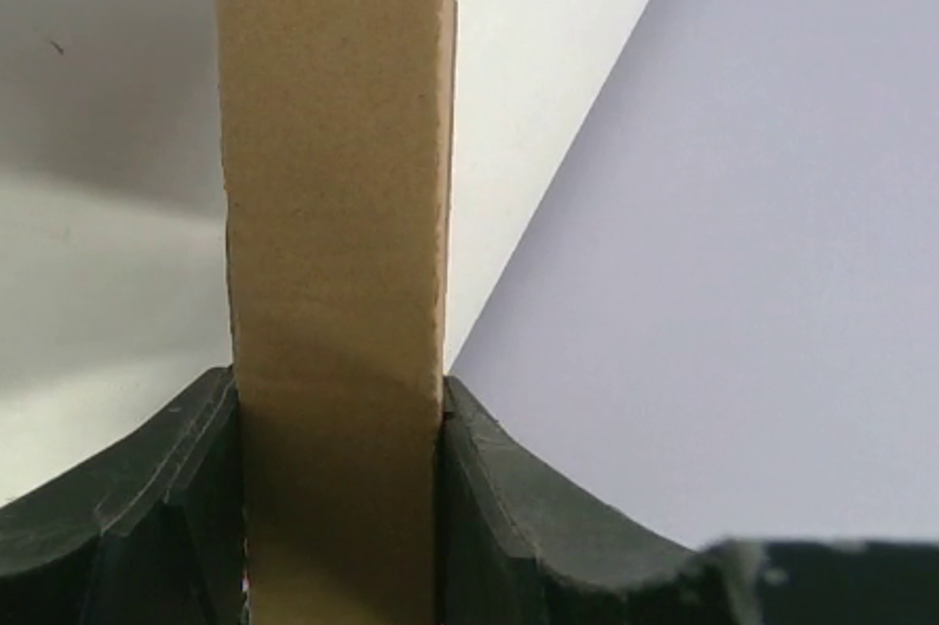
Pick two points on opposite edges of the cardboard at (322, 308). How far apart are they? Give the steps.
Physical size ≈ 3.1 cm
Endpoints: (233, 313), (441, 302)
Size in pixels = √((441 - 233)² + (313 - 302)²) = 208 px
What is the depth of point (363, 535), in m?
0.132
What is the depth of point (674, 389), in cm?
73.2
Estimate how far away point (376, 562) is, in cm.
13.2
